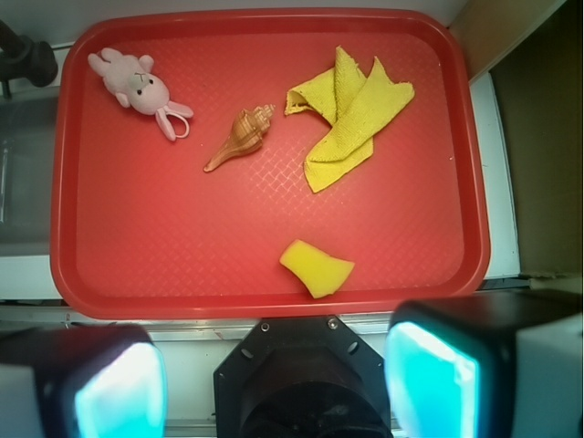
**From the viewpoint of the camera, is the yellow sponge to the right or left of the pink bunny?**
Right

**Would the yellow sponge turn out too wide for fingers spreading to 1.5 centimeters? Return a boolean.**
True

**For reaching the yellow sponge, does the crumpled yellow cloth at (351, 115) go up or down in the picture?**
Down

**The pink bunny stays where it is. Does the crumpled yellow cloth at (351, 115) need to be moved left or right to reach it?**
Left

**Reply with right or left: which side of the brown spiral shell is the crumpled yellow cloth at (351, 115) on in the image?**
Right

